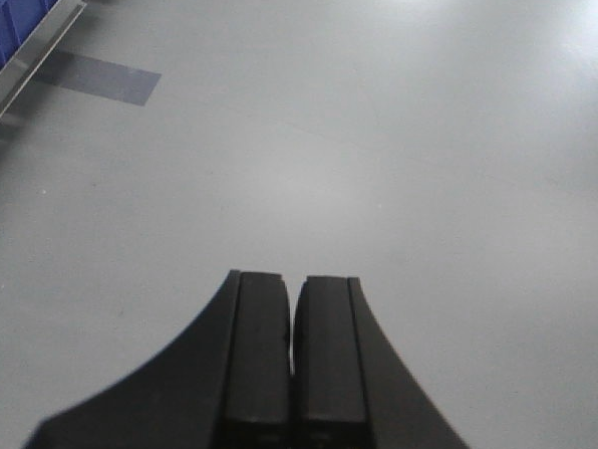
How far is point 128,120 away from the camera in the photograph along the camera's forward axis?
1410 millimetres

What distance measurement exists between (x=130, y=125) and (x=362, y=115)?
2.296 feet

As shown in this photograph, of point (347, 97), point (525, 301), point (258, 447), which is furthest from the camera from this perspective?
point (347, 97)

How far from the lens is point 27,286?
3.170ft

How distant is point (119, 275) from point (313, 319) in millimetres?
1110

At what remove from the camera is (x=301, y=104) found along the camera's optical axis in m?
1.551

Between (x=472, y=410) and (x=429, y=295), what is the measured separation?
0.264m

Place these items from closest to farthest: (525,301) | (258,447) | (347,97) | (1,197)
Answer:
1. (258,447)
2. (1,197)
3. (525,301)
4. (347,97)

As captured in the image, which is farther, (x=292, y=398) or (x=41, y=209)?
(x=41, y=209)

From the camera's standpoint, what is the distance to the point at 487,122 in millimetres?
1548

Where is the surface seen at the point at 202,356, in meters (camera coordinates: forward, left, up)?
(0.085, 0.016, -0.022)

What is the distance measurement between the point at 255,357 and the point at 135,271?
1126mm

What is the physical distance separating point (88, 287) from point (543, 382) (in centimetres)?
101.7

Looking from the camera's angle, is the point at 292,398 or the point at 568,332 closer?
the point at 292,398

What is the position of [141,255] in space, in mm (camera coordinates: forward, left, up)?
(1189, 379, -75)

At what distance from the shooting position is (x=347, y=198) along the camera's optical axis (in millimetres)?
1375

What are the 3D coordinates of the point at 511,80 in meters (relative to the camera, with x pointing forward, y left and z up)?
(1.653, -0.700, 0.476)

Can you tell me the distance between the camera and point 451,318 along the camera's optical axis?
120.9 cm

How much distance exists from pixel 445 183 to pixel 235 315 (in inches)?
54.90

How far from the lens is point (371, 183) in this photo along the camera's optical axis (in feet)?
4.612

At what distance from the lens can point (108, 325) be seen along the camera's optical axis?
1032 mm

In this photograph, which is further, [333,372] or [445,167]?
[445,167]

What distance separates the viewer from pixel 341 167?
4.689 feet
